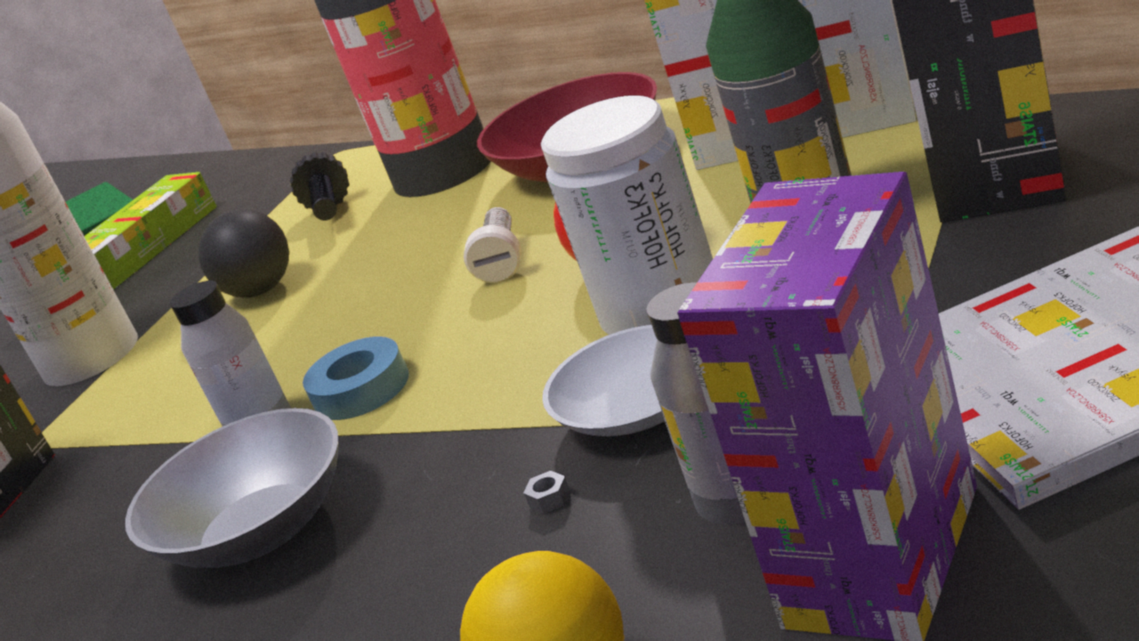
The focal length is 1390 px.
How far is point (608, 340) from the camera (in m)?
0.784
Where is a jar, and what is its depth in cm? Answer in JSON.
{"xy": [626, 206], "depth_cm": 75.9}
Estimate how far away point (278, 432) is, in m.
0.804
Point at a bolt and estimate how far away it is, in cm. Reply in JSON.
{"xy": [319, 183], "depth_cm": 112.5}
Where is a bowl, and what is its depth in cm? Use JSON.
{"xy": [607, 385], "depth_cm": 77.3}
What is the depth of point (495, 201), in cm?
106.4
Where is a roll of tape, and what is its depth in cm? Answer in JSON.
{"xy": [356, 377], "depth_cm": 84.5}
